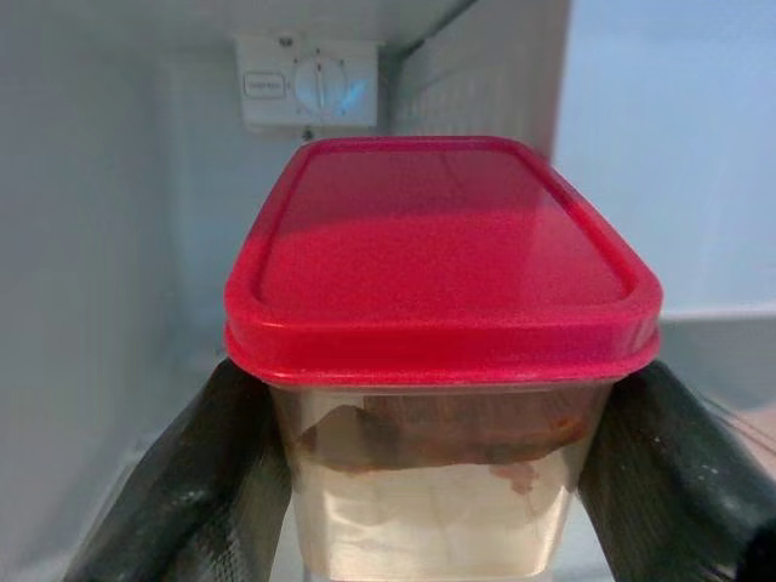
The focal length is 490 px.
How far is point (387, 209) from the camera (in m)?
0.087
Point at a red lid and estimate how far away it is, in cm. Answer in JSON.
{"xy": [437, 255], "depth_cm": 7.3}
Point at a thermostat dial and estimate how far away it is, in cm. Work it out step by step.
Position in the image: (319, 87)
Opposite edges: (320, 55), (320, 115)
Size in the image = 115 - 55 = 60 px
Real size ~ 3.8 cm
Depth = focal length * real size / size in the image = 490 * 3.8 / 60 = 31.0 cm
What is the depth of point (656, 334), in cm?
6.5
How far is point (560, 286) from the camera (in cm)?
6.6
